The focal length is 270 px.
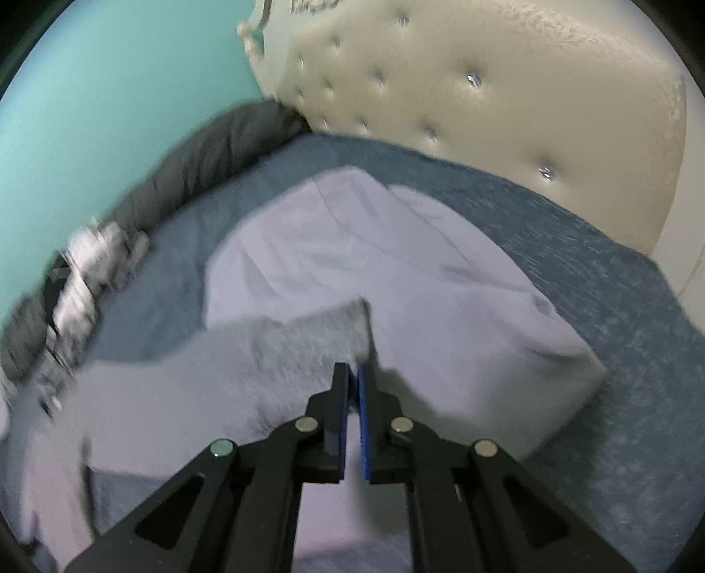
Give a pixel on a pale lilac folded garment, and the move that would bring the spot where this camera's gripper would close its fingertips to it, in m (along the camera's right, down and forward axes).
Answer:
(396, 264), offset (0.030, -0.062, 0.053)

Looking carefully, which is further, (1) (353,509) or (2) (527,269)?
(2) (527,269)

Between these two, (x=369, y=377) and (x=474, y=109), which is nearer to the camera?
(x=369, y=377)

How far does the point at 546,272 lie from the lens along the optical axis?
0.581ft

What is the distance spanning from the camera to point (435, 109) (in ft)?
0.916

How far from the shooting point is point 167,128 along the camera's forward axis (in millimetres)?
751

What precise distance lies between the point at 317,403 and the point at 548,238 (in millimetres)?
236

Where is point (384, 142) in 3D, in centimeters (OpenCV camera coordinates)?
(5.8, -28.2, 41.7)

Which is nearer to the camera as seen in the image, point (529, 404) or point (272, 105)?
point (529, 404)

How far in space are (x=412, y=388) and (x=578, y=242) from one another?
200 millimetres

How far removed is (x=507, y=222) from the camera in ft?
0.754

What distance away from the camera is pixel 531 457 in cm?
10.4

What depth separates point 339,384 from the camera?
0.113m

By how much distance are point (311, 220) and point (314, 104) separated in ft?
1.446

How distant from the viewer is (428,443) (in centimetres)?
7.1

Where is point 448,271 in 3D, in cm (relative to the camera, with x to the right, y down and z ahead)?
(6.2, -1.9, 16.5)

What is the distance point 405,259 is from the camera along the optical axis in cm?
18.2

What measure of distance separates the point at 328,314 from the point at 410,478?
0.125 metres
